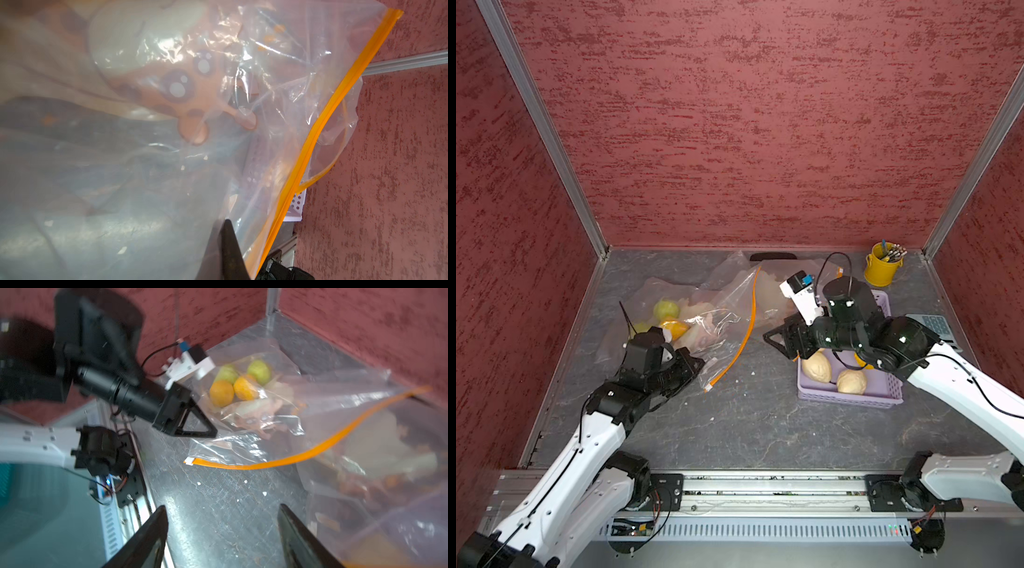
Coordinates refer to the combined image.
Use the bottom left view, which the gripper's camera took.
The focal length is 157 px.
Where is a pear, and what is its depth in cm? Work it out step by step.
Pixel: (227, 373)
Edges: (217, 372), (238, 375)
Size in pixels = √((238 - 217)² + (375 - 372)²) = 21 px
True size ≈ 6.4 cm
Depth = focal length × true size / size in pixels = 157 × 6.4 / 21 = 47.8 cm
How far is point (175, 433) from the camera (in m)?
0.24
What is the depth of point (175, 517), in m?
0.36
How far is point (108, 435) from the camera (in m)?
0.35
